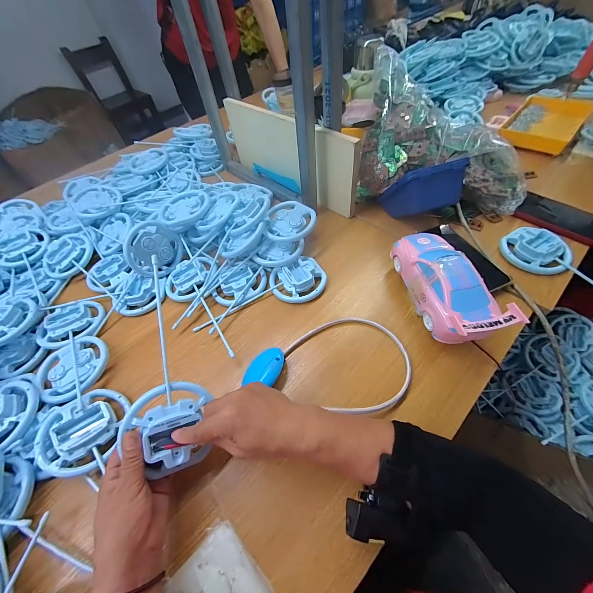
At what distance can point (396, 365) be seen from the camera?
0.38 metres

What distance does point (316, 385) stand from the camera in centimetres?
37.4

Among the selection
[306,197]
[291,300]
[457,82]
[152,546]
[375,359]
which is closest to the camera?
[152,546]

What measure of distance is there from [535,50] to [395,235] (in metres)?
0.81

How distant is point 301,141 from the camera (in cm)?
46.0

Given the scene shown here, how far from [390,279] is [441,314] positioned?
13.5cm

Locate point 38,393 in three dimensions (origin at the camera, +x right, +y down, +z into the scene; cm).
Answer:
(-38.5, 14.4, 38.2)

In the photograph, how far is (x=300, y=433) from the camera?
25.8cm

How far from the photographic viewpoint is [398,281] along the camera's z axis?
459mm

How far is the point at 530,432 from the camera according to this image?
0.54m

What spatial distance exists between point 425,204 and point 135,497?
58.0 centimetres

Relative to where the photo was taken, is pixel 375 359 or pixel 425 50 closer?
pixel 375 359

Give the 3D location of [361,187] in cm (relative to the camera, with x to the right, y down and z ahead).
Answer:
(13.4, -22.6, 53.3)

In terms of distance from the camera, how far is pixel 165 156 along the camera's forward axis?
0.70m

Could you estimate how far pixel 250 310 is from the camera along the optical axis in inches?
18.02

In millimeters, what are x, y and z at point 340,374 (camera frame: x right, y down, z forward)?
(64, 116, 379)

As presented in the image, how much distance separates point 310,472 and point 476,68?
117.0 cm

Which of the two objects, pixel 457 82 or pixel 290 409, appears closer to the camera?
pixel 290 409

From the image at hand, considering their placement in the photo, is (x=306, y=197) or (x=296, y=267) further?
(x=306, y=197)

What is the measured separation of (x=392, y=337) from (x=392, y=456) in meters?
0.18

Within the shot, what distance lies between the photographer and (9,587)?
10.37 inches

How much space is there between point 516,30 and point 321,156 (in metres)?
0.84

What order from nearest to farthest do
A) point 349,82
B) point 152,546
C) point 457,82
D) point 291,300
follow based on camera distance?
1. point 152,546
2. point 291,300
3. point 349,82
4. point 457,82
